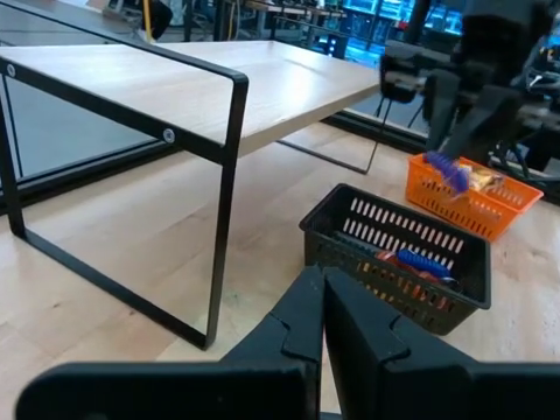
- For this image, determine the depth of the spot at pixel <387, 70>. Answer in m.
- I'd say 0.369 m.
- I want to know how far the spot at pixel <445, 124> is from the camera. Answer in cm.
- Close to 32.4 cm.
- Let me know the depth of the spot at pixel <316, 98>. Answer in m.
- 0.318 m or so.
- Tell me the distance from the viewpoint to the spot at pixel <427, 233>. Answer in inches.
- The spot at pixel <427, 233> sits about 15.0 in away.
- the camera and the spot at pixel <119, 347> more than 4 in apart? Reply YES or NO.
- YES
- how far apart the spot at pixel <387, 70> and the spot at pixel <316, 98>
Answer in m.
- Around 0.100 m, point to point.
